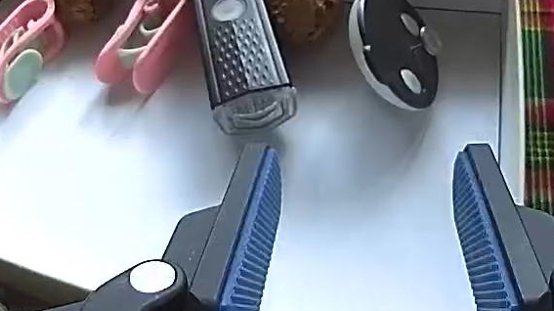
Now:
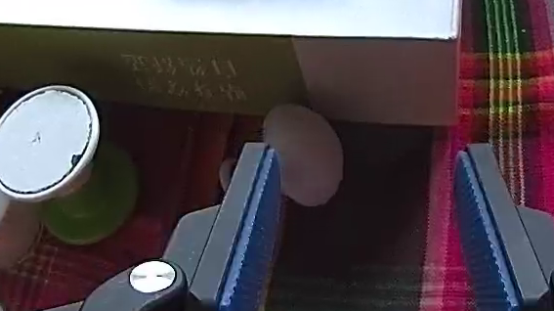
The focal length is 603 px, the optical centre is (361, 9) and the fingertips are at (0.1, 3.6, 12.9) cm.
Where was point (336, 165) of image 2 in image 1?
out of view
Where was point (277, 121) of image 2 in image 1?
out of view
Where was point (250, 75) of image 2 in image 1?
out of view
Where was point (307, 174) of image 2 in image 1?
out of view
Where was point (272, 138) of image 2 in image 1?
out of view
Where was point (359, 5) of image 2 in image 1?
[397, 246]
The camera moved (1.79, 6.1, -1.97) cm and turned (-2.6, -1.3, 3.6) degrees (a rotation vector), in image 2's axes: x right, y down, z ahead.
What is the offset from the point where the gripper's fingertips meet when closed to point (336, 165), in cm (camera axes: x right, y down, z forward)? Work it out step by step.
Same point in image 1: out of view, so can't triangulate
Estimated depth ≈ 14.1 cm
Right of the camera = (x − centre x) × depth / focal length = (336 − 361) × 14.1 / 603 = -0.6 cm
Down from the camera = (y − centre y) × depth / focal length = (165 − 9) × 14.1 / 603 = 3.6 cm
Offset = (right, down, depth) − fingertips = (-0.6, 3.6, 14.1) − (0.1, 3.6, 12.9) = (-0.7, 0.0, 1.2) cm
Between the fingers? maybe
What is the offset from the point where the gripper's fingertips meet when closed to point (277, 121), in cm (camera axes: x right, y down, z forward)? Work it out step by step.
Same point in image 1: out of view, so can't triangulate
Estimated depth ≈ 14.2 cm
Right of the camera = (x − centre x) × depth / focal length = (277 − 361) × 14.2 / 603 = -2.0 cm
Down from the camera = (y − centre y) × depth / focal length = (121 − 9) × 14.2 / 603 = 2.6 cm
Offset = (right, down, depth) − fingertips = (-2.0, 2.6, 14.2) − (0.1, 3.6, 12.9) = (-2.1, -1.0, 1.3) cm
Between the fingers? maybe
